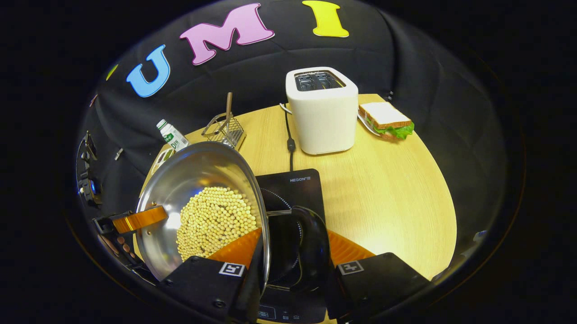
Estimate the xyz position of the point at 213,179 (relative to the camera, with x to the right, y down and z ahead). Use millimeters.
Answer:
(-117, 24, 204)

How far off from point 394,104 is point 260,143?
2.645ft

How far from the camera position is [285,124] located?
434 mm

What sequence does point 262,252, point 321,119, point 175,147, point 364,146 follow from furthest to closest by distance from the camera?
point 175,147, point 364,146, point 321,119, point 262,252

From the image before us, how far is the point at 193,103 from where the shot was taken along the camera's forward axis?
0.551 m

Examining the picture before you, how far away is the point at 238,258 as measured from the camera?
7.5 centimetres

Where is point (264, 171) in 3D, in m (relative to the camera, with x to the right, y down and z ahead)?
(-0.058, 0.015, 0.337)

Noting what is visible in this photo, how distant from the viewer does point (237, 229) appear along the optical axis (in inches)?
6.35

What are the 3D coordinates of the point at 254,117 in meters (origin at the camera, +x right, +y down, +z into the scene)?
(-0.130, -0.207, 0.508)

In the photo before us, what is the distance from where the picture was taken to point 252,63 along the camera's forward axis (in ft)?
1.444

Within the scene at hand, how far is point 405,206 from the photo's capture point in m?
0.199

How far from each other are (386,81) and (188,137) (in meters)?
1.088

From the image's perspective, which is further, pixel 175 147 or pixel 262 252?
pixel 175 147

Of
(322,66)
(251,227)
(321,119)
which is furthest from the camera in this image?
(322,66)

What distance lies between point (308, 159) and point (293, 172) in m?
0.085

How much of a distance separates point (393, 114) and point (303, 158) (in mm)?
269

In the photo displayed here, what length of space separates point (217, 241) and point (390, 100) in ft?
3.347

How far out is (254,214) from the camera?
0.167m

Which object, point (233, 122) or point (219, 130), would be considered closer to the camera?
point (219, 130)

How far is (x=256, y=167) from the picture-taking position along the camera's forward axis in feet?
1.149

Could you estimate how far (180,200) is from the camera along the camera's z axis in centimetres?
20.1

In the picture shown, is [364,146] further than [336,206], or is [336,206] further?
[364,146]

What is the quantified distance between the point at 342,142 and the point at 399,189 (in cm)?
16.4
